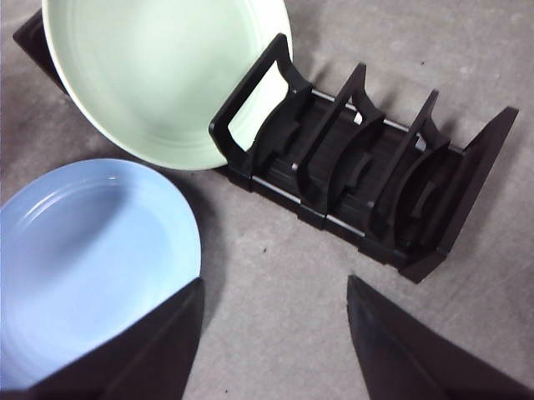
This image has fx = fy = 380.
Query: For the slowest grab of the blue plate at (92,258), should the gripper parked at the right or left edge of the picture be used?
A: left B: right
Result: B: right
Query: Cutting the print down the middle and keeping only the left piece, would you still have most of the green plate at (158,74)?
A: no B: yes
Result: B: yes
